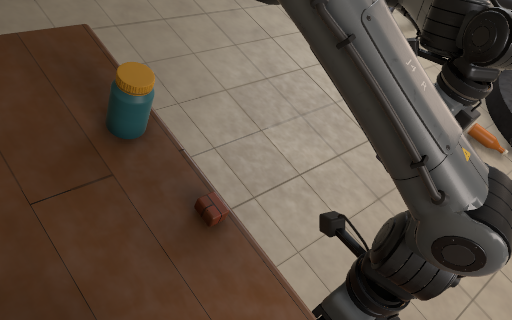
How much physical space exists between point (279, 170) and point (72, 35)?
128.5 centimetres

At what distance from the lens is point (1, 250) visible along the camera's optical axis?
0.646 metres

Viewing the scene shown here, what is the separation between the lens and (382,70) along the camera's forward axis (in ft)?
1.079

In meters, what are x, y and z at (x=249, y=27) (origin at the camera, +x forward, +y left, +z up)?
(2.815, 0.040, 0.821)

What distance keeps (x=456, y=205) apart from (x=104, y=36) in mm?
2243

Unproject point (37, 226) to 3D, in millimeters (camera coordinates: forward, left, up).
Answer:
(687, 330, -101)

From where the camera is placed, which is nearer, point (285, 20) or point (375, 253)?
point (375, 253)

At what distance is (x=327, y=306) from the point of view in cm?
50.0

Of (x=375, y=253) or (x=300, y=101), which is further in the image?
(x=300, y=101)

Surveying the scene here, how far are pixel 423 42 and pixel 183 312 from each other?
521 millimetres

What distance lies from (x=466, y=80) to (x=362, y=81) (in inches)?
12.50

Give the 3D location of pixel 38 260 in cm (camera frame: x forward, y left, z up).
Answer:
(65.5, 31.4, -14.5)

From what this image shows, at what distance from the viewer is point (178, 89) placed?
7.315 ft

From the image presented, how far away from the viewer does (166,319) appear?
66.6 cm

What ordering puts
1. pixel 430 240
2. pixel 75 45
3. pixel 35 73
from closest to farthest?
pixel 430 240
pixel 35 73
pixel 75 45

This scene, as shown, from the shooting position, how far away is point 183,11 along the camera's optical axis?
2.674 meters

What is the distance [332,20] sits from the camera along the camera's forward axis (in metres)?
0.315

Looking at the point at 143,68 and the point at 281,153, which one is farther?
the point at 281,153

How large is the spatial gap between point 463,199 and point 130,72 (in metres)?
0.597

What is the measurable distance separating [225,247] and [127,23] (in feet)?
6.446

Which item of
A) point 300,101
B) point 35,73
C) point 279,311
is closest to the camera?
point 279,311

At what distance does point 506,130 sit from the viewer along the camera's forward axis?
3.034 metres

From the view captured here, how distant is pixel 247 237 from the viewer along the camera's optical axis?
2.647 ft
